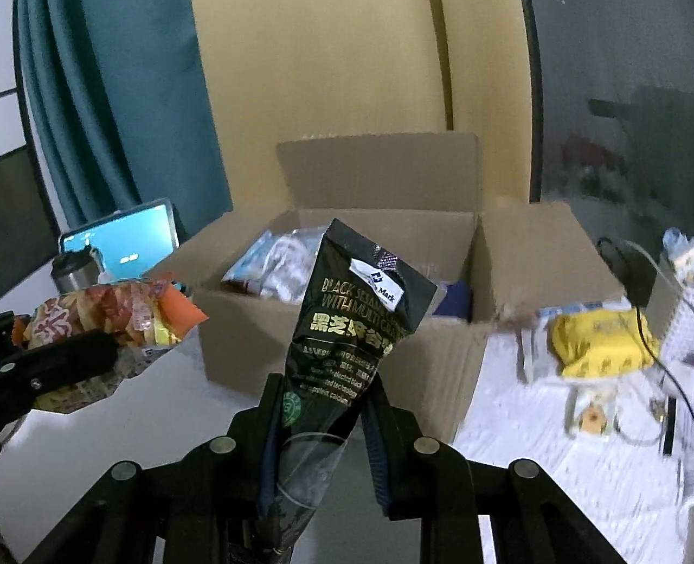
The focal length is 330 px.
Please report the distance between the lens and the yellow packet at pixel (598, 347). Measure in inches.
That's 10.3 inches.
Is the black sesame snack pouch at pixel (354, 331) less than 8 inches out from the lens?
Yes
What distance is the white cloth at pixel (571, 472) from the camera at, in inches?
8.5 inches.
